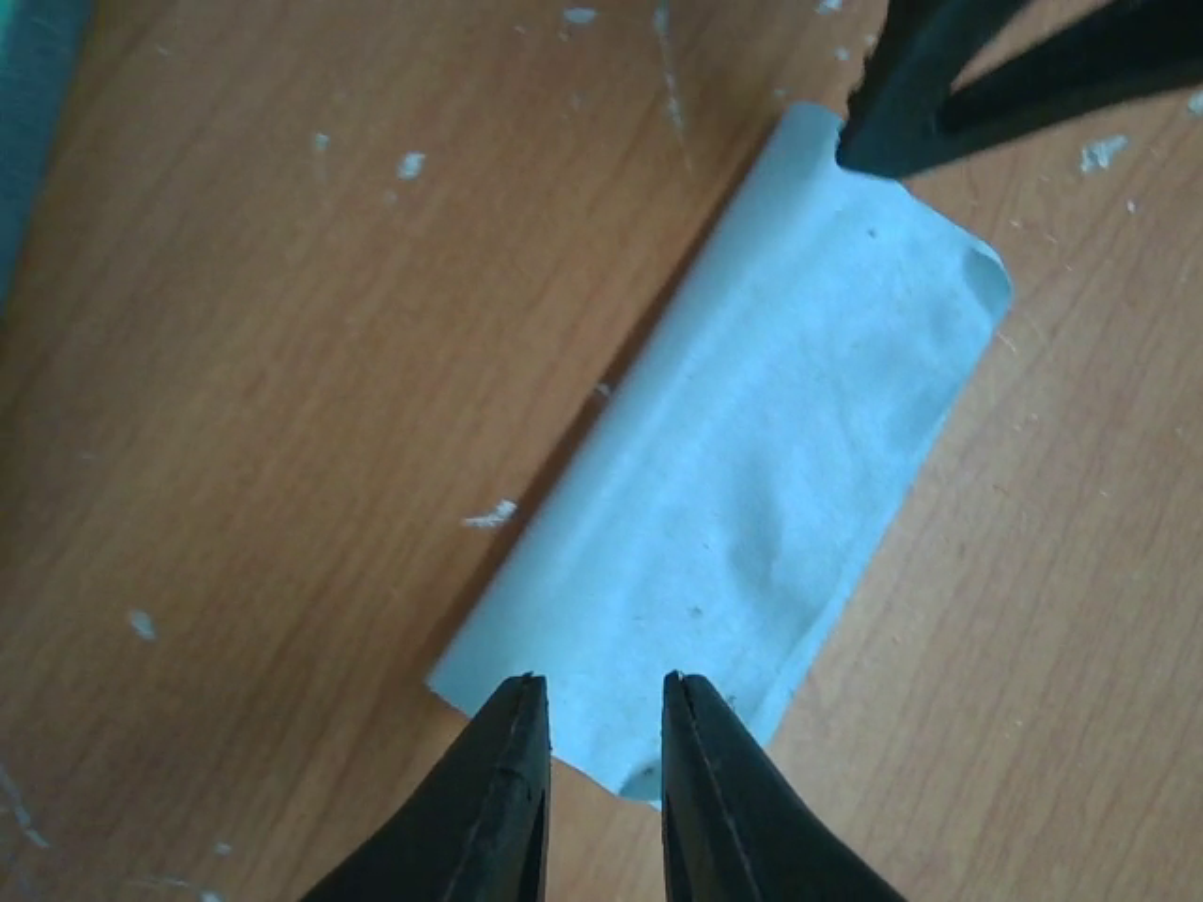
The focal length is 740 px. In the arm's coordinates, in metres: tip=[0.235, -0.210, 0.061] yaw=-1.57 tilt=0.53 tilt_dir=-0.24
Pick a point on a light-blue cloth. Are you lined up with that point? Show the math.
Light-blue cloth: at (703, 540)
Where the gripper would land: (570, 648)
Error right in the picture ≈ 0.027 m
Error up in the picture ≈ 0.021 m
Picture right, in the arm's axes = (cos(yaw), sin(yaw)) = (cos(-1.57), sin(-1.57)) = (0.001, -1.000)
Picture up, in the arm's axes = (-sin(yaw), cos(yaw)) = (1.000, 0.001)
Move = error right · picture right + error up · picture up = 0.027 · (0.001, -1.000) + 0.021 · (1.000, 0.001) = (0.021, -0.027) m
New position = tip + move = (0.235, -0.210) + (0.021, -0.027) = (0.256, -0.237) m
Length of the move = √(0.021² + (-0.027)²) = 0.034 m
Lined up (within 0.02 m)? 0.034 ≥ 0.02, so no
